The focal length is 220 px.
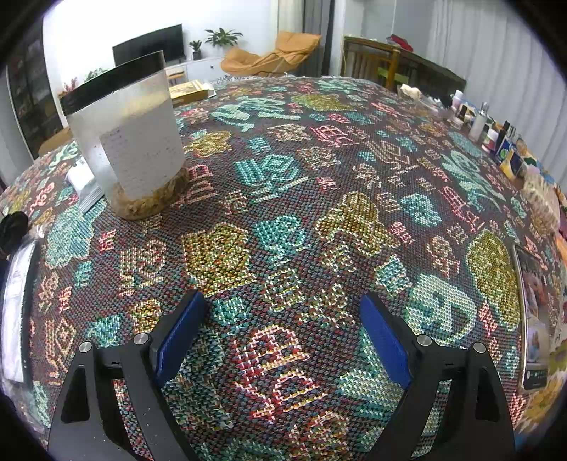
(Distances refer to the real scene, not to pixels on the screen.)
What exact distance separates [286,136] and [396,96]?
0.466m

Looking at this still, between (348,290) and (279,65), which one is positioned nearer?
(348,290)

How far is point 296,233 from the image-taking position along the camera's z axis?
0.156 m

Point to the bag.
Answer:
(16,305)

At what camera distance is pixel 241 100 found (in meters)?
0.339

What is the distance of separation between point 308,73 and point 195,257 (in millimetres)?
2758

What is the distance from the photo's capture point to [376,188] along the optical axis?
19.5cm

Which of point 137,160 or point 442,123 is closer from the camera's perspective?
point 137,160

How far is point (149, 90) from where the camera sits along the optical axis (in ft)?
0.346

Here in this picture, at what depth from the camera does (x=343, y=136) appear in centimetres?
25.7

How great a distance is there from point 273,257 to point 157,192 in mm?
110

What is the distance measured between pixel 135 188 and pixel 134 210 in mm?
25

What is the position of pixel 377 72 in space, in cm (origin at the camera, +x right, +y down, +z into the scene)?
(99.0, -165.8, 161.3)

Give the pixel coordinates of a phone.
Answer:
[533,319]

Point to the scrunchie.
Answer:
(12, 227)

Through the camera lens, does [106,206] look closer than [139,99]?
No

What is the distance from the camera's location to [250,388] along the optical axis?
0.094 m

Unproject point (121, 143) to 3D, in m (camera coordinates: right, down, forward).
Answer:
(-0.109, -0.063, 0.110)

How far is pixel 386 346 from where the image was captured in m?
0.077

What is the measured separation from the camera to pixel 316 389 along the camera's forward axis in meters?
0.094
